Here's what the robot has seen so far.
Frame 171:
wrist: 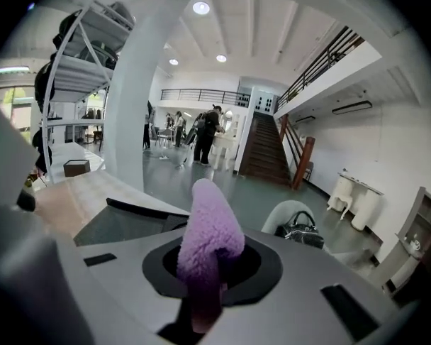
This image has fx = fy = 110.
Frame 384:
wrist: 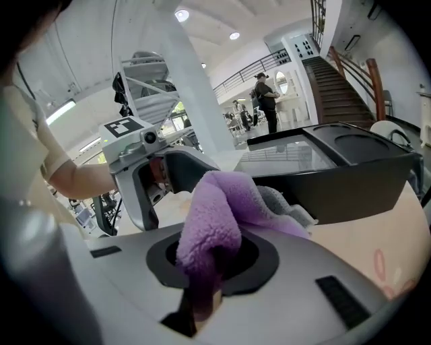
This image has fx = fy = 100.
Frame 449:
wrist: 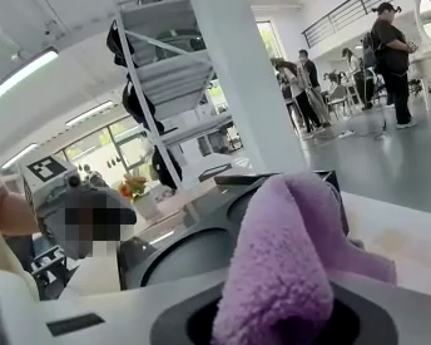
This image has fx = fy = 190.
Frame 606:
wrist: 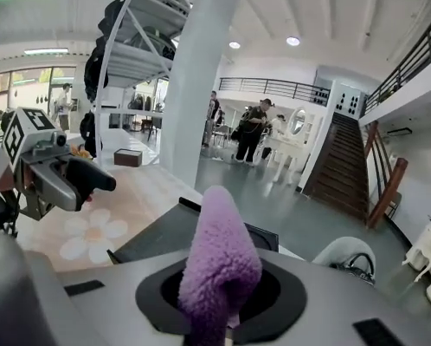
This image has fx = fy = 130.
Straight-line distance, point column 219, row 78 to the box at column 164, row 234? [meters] Roughly 7.52 m
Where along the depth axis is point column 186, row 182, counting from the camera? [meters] Roughly 1.08 m
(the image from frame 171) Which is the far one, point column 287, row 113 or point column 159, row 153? Point column 287, row 113
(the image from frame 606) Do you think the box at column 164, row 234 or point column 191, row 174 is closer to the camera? The box at column 164, row 234
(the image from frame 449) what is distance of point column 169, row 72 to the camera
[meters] Roughly 1.25 m
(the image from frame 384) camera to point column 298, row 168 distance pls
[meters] Roughly 0.10 m
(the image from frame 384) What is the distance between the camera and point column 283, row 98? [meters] Roughly 1.60 m
